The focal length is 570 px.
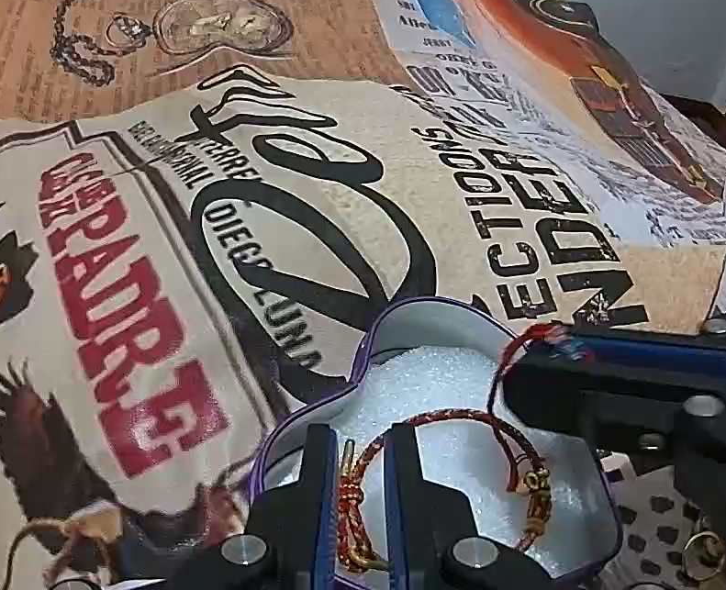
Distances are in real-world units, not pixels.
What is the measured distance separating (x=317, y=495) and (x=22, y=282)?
0.577ft

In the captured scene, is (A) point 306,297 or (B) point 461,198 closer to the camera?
(A) point 306,297

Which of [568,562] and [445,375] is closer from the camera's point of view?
[568,562]

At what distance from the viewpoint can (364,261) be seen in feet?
0.712

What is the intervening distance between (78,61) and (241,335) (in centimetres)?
34.1

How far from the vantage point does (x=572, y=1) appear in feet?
4.806

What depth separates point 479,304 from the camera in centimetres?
22.1

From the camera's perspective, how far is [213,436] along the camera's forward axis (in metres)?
0.168

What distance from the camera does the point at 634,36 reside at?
5.263ft

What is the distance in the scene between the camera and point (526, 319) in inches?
8.71

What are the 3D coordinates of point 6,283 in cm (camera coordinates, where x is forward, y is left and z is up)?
(20.3, 15.0, 0.5)

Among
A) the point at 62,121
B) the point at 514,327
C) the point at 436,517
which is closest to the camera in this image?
the point at 436,517

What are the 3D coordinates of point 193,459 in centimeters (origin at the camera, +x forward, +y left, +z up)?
(16.3, 5.2, -5.0)

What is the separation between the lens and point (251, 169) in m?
0.237

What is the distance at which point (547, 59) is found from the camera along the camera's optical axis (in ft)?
1.846

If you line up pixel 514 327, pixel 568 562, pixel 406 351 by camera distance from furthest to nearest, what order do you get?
pixel 514 327 > pixel 406 351 > pixel 568 562

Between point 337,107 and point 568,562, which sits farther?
point 337,107

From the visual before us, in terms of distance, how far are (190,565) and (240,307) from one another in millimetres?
125

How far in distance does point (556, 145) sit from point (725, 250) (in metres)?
0.150

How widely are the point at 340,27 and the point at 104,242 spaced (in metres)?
0.383

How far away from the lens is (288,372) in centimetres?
18.7

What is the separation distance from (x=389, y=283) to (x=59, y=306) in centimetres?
12.7

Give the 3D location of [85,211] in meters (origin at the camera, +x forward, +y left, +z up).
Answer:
(0.223, 0.121, 0.037)
